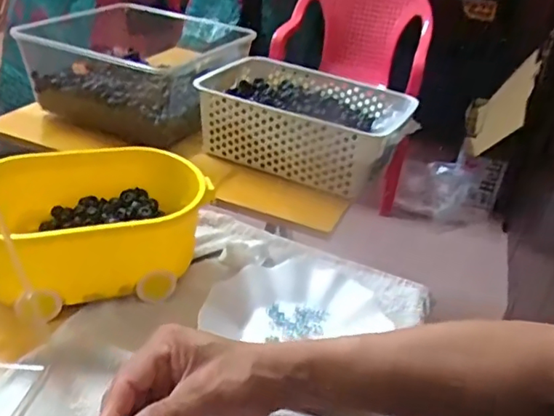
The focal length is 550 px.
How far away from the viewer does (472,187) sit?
5.867 feet

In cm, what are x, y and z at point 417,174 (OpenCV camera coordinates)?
(46.2, -10.9, 181.6)

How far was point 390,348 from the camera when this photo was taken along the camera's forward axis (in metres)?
0.425

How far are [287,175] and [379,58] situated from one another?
1.430m

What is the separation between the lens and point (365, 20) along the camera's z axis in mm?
1948

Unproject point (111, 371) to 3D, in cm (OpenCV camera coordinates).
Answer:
(-14.4, 14.2, 48.2)

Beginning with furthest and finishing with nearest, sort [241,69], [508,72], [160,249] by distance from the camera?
1. [508,72]
2. [241,69]
3. [160,249]

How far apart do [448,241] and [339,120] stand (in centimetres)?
99.6

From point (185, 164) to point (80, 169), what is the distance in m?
0.118

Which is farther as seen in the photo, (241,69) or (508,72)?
(508,72)

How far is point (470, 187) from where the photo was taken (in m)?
1.785

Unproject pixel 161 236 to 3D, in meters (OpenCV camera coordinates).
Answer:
(-0.113, 0.028, 0.537)

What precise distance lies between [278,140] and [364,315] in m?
0.326

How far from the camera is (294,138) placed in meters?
0.797

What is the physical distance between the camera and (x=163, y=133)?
88.8cm

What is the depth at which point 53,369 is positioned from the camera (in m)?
0.469

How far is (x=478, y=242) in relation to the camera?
5.778 ft

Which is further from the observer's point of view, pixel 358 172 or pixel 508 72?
pixel 508 72

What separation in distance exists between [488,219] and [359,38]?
80.2 cm

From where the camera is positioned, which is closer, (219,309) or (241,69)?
(219,309)

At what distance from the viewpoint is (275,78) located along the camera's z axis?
3.207ft

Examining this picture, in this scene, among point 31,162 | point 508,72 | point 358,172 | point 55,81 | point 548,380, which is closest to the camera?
point 548,380

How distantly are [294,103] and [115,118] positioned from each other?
0.987 ft
